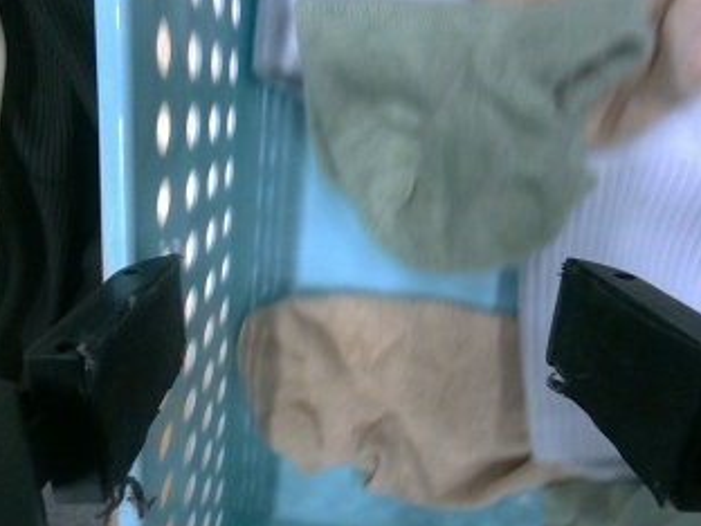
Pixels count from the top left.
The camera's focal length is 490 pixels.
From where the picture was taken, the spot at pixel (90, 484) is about 6.5 cm away.
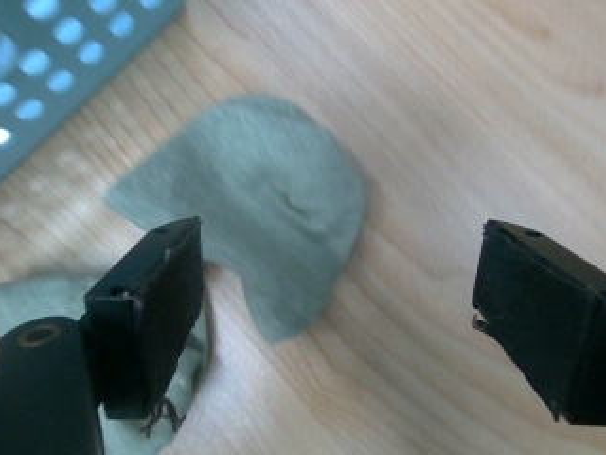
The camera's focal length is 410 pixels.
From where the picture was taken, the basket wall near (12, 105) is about 13.5 cm away.
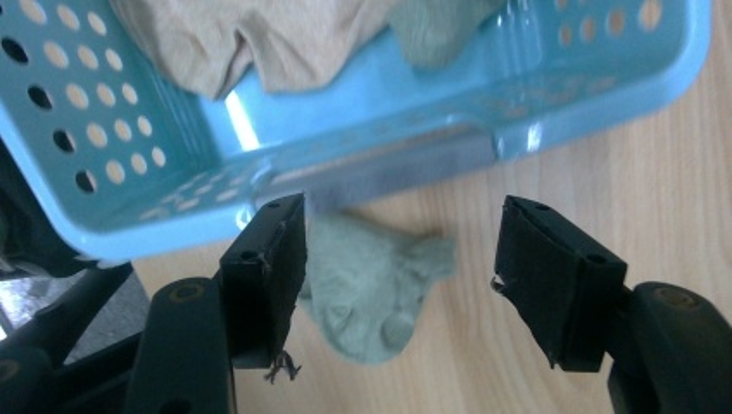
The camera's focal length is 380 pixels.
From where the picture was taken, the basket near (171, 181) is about 17.7 cm away.
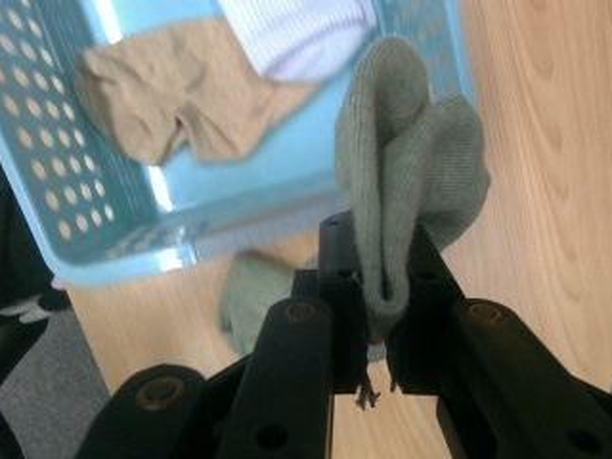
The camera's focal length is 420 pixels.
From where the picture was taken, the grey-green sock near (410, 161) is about 8.9 cm away.
